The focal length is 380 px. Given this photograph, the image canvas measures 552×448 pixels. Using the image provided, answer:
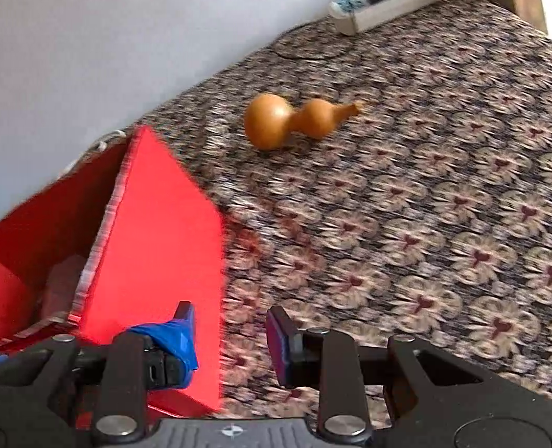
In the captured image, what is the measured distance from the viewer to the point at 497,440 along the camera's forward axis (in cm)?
5.1

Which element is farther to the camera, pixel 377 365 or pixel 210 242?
pixel 210 242

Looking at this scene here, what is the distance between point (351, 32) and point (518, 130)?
30.4cm

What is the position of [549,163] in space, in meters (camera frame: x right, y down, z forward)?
(0.205, -0.043, 0.235)

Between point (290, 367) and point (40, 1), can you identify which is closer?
point (290, 367)

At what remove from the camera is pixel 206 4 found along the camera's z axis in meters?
0.565

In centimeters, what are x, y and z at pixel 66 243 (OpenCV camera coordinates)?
(-22.1, 2.2, 37.1)

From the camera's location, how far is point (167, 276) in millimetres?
246

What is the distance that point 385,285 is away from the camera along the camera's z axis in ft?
0.815

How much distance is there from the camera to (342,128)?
0.376 meters

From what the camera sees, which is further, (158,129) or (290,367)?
(158,129)

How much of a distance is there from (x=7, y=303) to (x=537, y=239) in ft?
1.718

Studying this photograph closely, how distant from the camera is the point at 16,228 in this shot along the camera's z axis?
1.161 feet

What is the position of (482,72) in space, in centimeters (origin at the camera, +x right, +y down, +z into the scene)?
(20.9, -14.7, 32.7)

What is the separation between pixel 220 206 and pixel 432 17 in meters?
0.371

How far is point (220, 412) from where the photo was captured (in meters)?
0.241

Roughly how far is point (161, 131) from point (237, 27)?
0.727 feet

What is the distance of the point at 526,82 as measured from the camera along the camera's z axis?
11.44 inches

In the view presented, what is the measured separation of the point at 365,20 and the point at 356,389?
51.3 centimetres

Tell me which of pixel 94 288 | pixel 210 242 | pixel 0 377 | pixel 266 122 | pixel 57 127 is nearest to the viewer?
pixel 0 377

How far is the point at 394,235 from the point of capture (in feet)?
0.886

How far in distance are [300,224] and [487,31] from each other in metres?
0.320

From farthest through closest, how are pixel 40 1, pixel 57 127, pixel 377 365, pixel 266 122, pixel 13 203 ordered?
pixel 13 203, pixel 57 127, pixel 40 1, pixel 266 122, pixel 377 365
